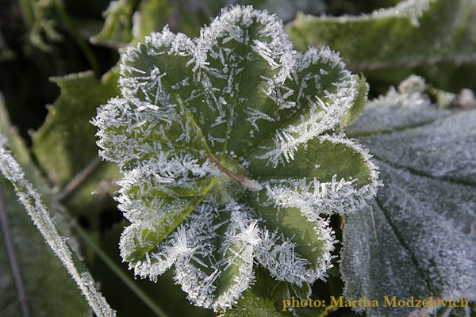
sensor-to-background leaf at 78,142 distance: 5.2 in.
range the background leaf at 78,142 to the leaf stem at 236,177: 1.9 in.
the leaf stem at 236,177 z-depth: 3.9 in.
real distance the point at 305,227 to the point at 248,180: 0.5 in.
